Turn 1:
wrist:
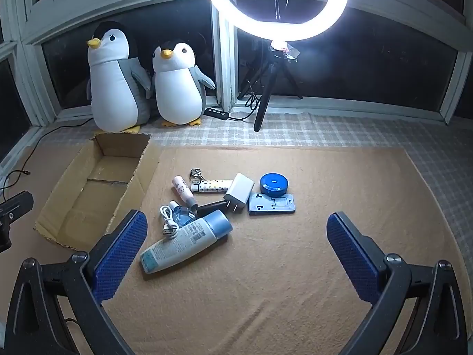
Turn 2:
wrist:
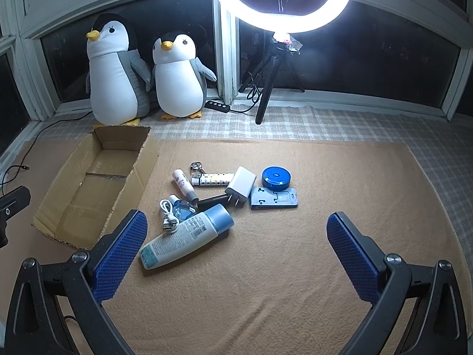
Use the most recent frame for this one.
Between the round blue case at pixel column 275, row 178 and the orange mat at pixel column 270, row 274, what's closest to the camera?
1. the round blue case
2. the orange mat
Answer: 2. the orange mat
